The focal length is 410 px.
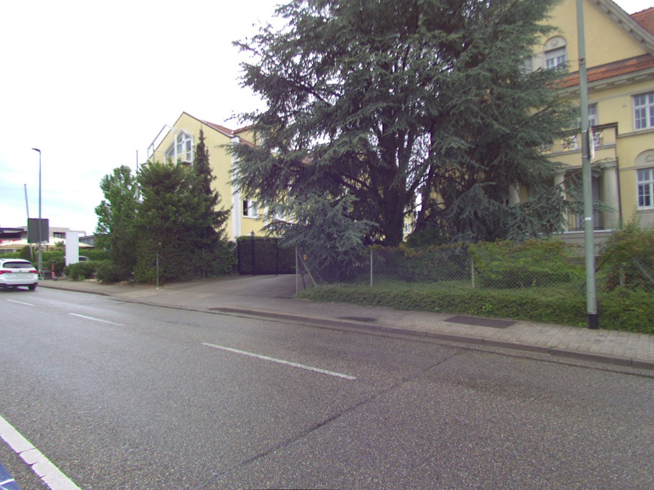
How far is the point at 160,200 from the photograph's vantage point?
59.6 feet

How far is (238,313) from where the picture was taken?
1098 centimetres

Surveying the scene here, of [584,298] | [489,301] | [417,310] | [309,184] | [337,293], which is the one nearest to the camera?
[584,298]

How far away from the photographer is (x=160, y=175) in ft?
60.2

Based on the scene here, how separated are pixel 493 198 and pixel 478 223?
2.12m

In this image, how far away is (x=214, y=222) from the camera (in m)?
22.0

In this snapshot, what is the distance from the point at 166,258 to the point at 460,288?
13.4 meters

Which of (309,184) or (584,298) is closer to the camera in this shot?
(584,298)

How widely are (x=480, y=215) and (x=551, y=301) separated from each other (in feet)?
19.2

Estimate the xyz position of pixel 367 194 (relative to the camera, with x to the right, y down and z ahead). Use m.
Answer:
(1.59, -1.96, 16.55)

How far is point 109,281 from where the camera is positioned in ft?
67.0

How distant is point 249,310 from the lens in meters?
10.8

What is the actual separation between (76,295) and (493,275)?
53.8 ft

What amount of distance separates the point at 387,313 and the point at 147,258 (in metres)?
12.5

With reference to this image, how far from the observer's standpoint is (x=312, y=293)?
12.6 meters

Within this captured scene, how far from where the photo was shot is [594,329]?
792cm

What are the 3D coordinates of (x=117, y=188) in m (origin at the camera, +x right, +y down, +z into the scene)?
(-23.20, -6.06, 43.40)

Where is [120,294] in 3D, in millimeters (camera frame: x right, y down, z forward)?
(-8575, 2012, 16376)

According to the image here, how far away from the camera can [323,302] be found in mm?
12078

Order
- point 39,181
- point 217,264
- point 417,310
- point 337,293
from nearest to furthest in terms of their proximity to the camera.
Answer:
point 417,310 < point 337,293 < point 217,264 < point 39,181

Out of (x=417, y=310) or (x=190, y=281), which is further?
(x=190, y=281)

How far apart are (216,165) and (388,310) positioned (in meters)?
28.2

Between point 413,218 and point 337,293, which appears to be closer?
point 337,293
